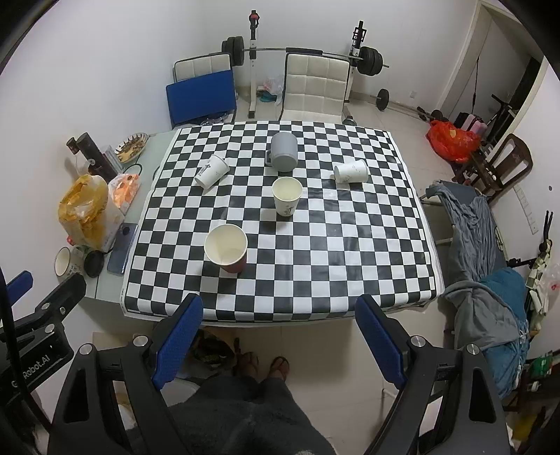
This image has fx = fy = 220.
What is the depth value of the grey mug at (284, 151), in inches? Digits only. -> 22.2
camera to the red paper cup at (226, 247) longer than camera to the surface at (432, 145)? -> No.
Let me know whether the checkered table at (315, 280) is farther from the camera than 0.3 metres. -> Yes.
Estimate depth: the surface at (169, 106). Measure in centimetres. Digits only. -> 107.6
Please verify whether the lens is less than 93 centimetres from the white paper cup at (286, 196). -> Yes.
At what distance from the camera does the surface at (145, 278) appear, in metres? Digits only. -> 0.469
